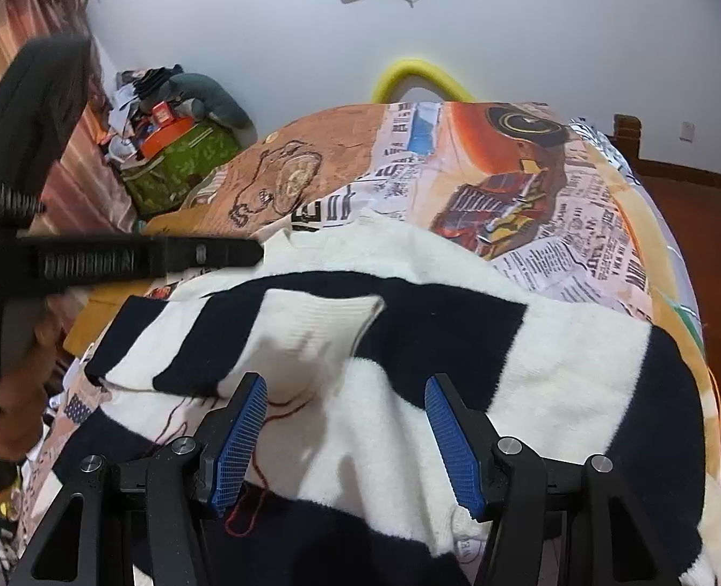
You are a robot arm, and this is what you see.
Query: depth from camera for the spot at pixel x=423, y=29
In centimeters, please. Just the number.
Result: 96.2
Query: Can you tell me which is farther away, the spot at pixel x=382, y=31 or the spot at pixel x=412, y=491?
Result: spot at pixel x=382, y=31
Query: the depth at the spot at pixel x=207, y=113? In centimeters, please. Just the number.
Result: 135.7
